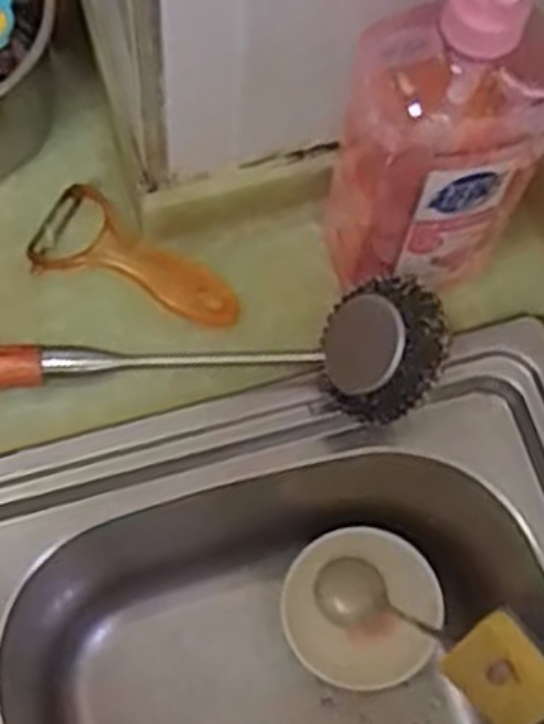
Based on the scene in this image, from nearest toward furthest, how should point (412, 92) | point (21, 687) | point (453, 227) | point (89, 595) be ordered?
1. point (412, 92)
2. point (453, 227)
3. point (21, 687)
4. point (89, 595)

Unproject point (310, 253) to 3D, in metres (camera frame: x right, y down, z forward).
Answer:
(0.024, -0.067, 0.661)

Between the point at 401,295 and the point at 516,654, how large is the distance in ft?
0.755

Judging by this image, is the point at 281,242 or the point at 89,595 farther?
the point at 89,595

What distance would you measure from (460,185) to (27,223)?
0.278m

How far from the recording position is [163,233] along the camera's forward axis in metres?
0.656

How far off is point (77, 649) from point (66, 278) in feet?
0.908

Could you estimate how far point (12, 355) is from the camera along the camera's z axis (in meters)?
0.600

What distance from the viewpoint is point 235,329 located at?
25.14 inches

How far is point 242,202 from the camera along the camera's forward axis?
0.654 metres

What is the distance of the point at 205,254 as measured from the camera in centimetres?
67.4

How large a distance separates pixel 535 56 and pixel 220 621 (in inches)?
17.68

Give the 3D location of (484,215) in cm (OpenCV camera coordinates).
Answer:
(11.3, -7.7, 56.8)

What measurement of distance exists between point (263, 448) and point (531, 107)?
0.243 metres

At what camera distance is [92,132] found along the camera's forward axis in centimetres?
69.4

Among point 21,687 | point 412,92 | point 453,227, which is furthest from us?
point 21,687

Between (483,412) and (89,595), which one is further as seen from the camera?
(89,595)

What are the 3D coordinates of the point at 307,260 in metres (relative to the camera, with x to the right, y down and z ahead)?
(0.022, -0.062, 0.658)

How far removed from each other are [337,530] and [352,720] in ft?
0.474

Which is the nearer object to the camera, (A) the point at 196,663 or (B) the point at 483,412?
(B) the point at 483,412

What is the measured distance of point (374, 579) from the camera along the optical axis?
0.763 meters

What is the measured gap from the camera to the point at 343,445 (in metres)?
0.634

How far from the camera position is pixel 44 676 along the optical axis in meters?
0.680
